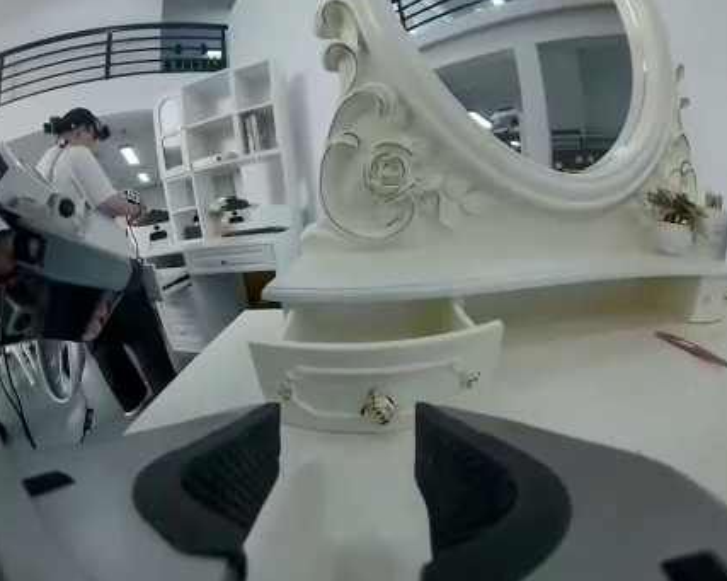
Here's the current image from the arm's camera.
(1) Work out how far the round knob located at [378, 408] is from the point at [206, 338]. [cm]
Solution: about 174.4 centimetres
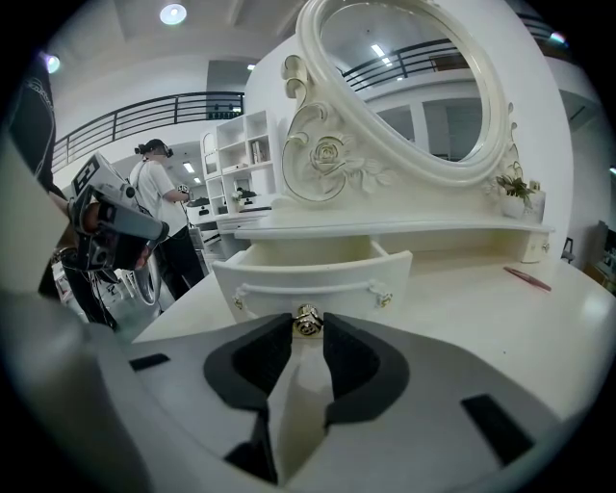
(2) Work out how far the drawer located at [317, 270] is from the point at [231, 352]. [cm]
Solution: about 7.6 centimetres
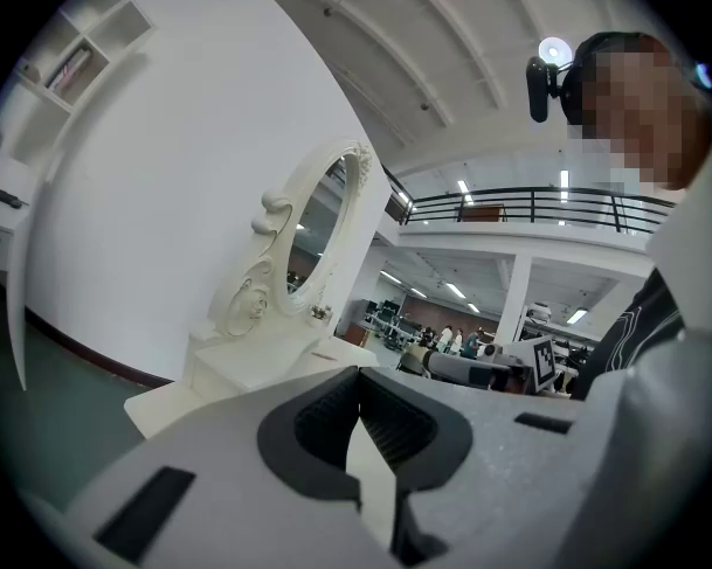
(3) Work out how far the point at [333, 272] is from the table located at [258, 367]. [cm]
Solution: about 68.7 centimetres
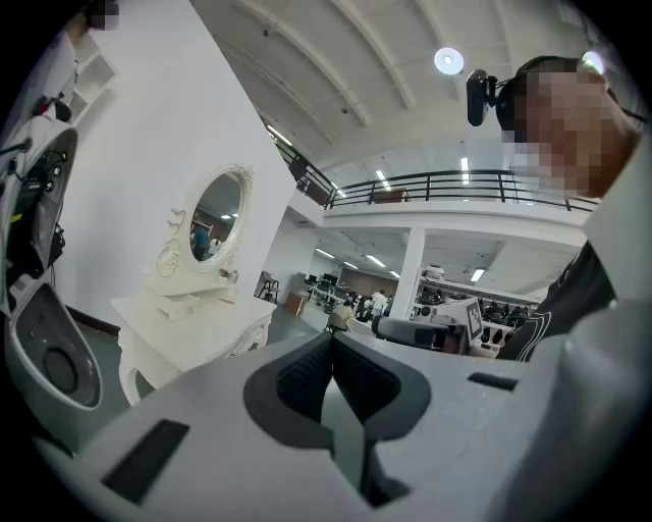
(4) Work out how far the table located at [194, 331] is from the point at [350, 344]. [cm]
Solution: about 63.5 centimetres
